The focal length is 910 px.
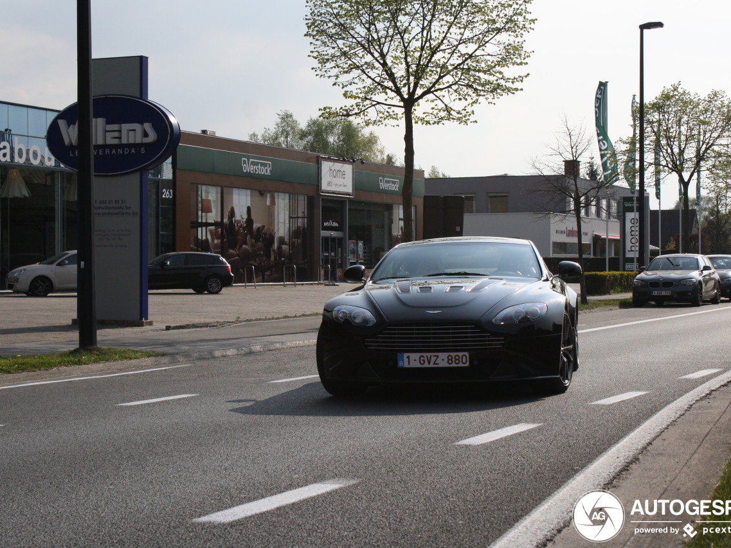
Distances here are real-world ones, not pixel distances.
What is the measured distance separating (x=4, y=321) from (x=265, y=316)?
5.75 metres

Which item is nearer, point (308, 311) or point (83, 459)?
point (83, 459)

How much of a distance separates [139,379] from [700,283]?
68.4 ft

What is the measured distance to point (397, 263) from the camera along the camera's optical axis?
9.54m

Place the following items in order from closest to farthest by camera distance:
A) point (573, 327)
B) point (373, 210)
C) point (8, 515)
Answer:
point (8, 515)
point (573, 327)
point (373, 210)

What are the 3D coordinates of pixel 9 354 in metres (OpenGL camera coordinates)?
(-4.68, -1.07, -11.92)

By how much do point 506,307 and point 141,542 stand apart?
455 cm

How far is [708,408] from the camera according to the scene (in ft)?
24.1

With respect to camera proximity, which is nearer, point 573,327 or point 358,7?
point 573,327

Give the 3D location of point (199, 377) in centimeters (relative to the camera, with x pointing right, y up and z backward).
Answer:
(-190, -119, -1041)

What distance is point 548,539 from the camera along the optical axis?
154 inches

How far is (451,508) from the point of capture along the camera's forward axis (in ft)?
14.6

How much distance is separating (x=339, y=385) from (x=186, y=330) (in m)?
9.16

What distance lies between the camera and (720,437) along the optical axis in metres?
6.02

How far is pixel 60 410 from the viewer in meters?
7.91

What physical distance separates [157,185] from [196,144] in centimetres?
245

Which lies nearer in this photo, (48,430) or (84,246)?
(48,430)

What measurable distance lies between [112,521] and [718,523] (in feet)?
8.94

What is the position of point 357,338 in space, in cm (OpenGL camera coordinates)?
(-7, -55, -780)

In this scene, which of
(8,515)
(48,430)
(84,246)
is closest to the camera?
(8,515)

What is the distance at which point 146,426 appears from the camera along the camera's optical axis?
23.0ft

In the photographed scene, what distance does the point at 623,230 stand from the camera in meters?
36.3

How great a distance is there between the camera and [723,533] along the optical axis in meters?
3.67
